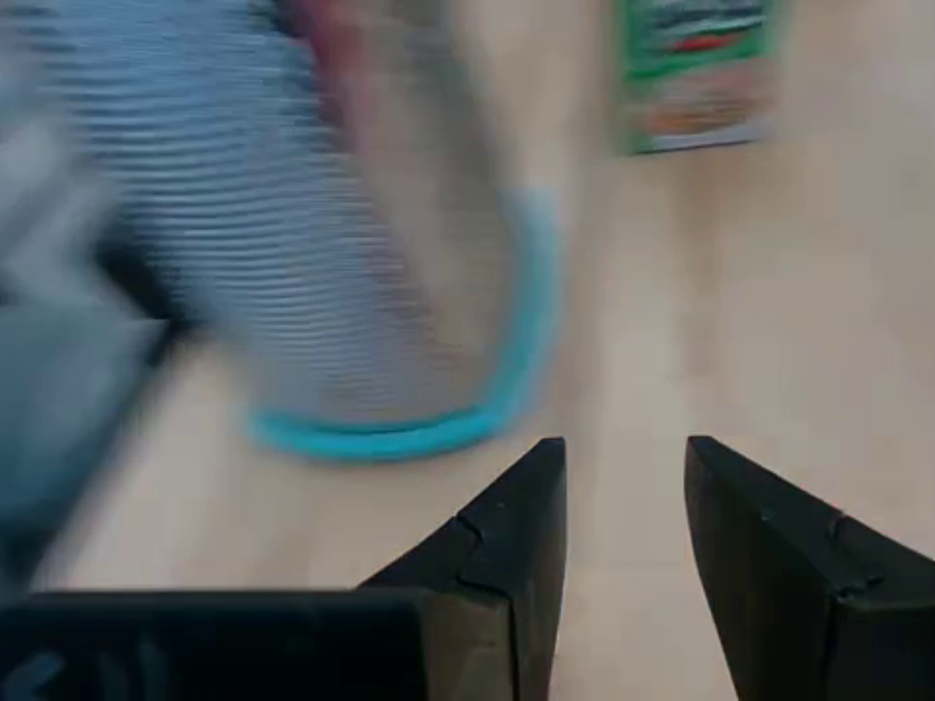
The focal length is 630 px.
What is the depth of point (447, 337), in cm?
20.7
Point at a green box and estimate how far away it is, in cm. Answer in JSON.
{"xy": [696, 41], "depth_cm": 28.7}
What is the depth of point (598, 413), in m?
0.237
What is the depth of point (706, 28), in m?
0.282
